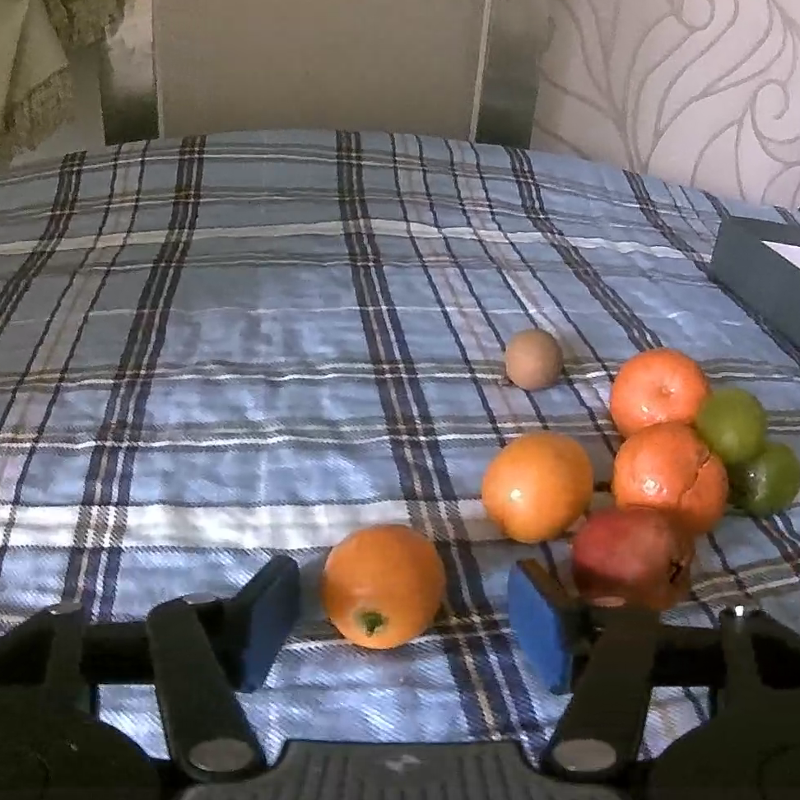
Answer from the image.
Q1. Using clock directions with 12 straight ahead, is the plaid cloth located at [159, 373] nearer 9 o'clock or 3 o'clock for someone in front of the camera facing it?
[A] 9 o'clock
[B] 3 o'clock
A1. B

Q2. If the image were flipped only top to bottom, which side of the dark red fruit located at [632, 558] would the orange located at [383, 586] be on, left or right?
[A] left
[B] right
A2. A

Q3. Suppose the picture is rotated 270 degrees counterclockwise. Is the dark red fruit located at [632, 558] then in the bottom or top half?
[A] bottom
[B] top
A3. A

